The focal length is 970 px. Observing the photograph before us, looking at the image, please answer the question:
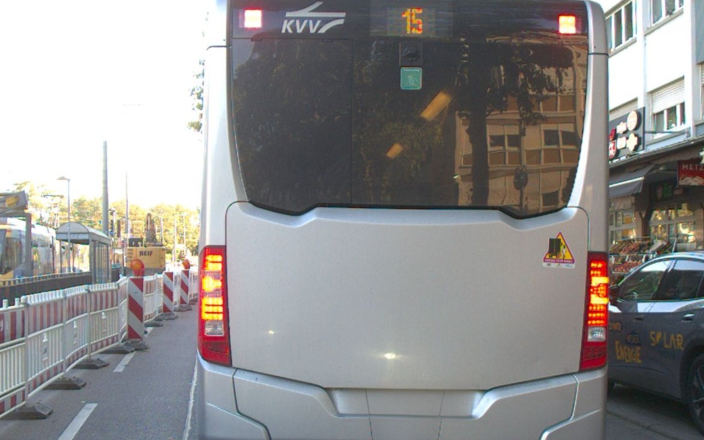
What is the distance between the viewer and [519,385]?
5.74 meters

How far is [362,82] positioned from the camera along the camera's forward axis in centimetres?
568

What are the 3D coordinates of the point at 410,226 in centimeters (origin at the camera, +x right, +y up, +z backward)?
(34, -4, -574)

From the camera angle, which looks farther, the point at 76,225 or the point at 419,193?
the point at 76,225

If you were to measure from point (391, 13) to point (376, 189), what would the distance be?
0.99 metres

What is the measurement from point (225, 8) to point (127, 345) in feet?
36.9

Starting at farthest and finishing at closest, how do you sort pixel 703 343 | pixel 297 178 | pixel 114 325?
1. pixel 114 325
2. pixel 703 343
3. pixel 297 178

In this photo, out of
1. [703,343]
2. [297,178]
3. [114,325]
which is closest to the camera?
[297,178]

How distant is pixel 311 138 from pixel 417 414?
167cm

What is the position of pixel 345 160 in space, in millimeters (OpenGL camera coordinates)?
(-38, 333, -5761)

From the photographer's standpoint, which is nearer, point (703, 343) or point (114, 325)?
point (703, 343)

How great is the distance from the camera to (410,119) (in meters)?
5.73

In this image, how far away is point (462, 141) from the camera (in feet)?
19.0

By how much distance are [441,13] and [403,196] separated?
1067mm

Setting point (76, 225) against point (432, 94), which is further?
point (76, 225)

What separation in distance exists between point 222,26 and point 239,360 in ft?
6.18

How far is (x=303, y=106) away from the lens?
19.0 ft

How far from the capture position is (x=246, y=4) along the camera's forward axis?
18.9 feet

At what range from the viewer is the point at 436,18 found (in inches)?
232

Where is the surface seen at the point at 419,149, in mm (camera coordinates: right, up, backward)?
(402, 399, -5828)

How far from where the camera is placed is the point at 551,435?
5772 mm

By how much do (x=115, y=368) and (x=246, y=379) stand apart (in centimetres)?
828

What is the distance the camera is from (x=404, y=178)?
18.7 ft
